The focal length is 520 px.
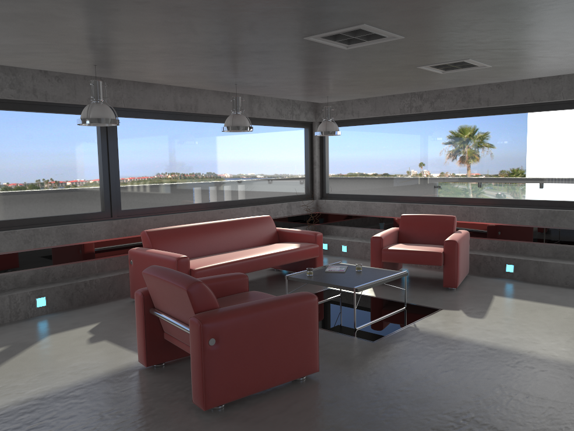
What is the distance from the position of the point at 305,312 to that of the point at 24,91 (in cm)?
436

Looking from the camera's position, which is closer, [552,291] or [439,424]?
[439,424]

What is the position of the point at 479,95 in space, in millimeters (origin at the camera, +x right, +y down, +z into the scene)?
(2886, -1787, 7717)

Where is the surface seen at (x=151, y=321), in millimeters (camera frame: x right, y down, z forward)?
(-1102, 860, 4219)

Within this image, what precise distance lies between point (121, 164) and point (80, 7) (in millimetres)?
4088

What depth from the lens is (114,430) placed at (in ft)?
10.8

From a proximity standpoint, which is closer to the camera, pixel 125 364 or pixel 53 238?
pixel 125 364

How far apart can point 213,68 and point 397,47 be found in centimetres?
187

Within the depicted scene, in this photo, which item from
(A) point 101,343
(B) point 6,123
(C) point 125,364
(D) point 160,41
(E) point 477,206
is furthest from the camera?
(E) point 477,206

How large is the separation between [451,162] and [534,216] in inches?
61.6

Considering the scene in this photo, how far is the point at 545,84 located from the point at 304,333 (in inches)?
213

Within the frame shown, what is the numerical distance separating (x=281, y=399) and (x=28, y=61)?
12.2ft

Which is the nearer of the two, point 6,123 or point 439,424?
point 439,424

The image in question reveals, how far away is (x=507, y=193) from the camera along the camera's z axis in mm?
7749

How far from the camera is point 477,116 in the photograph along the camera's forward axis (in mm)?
7926

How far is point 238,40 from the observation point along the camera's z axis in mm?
4070

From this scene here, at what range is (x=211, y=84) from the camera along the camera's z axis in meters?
6.24

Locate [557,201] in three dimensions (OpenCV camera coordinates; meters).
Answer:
(3.80, -0.20, 7.24)

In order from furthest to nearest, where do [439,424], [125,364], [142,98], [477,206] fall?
[477,206]
[142,98]
[125,364]
[439,424]

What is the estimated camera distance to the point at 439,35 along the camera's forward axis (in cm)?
402

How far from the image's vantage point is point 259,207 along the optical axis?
29.1 feet

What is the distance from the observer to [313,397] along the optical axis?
3.71 m

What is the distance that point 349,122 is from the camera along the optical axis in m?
9.51
